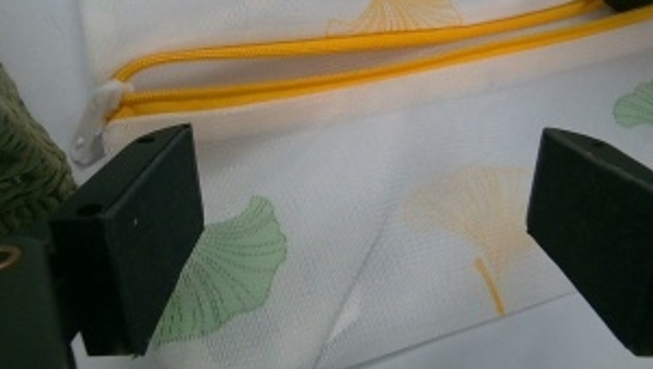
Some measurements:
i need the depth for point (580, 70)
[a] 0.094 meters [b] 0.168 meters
[b]
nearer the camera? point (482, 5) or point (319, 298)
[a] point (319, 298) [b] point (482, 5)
[a]
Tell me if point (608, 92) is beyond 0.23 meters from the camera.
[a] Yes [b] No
[b]
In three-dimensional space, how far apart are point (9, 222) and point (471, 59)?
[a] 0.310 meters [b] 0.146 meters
[b]
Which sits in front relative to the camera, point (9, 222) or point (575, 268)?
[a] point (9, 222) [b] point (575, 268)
[b]
